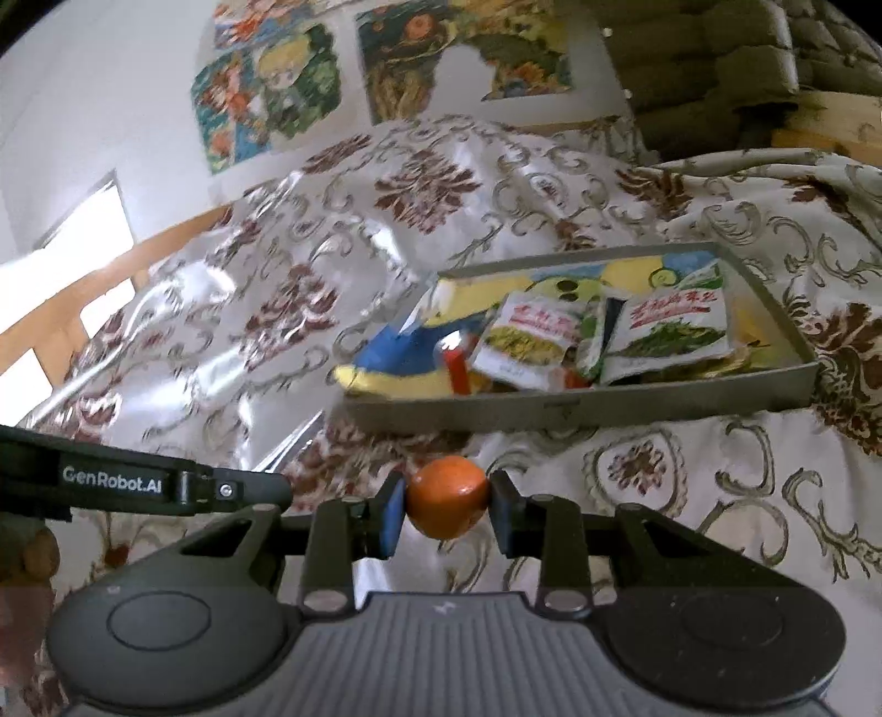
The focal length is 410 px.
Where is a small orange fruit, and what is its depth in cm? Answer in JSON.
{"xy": [445, 505], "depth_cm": 12.9}
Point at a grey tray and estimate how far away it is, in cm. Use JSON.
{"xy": [579, 408], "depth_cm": 25.6}
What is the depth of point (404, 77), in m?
0.848
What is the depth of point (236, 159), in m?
0.998
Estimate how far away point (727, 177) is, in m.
0.407
